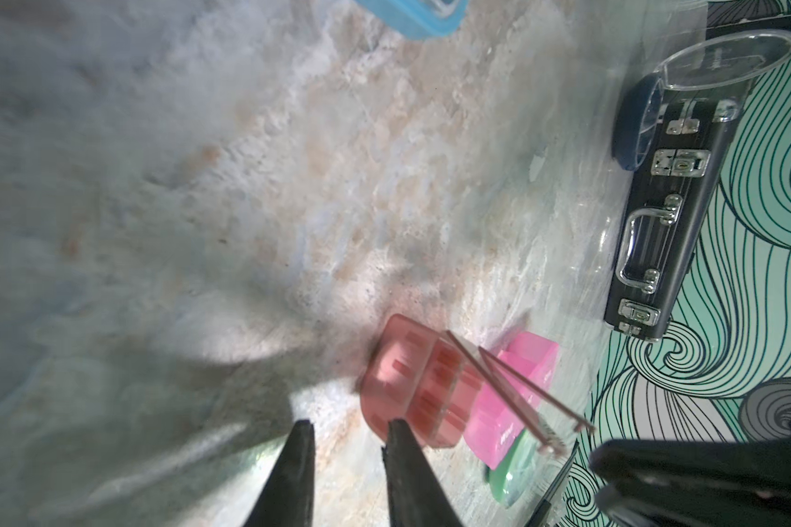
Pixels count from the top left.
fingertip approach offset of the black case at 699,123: 26.7 cm
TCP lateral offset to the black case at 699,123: right 34.6 cm
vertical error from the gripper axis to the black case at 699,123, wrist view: up 5.4 cm
